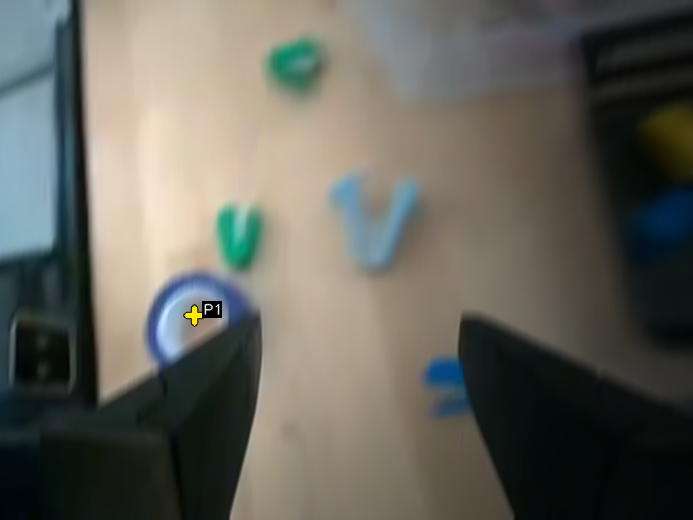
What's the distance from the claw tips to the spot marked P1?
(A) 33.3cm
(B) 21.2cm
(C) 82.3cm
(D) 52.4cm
(B) 21.2cm

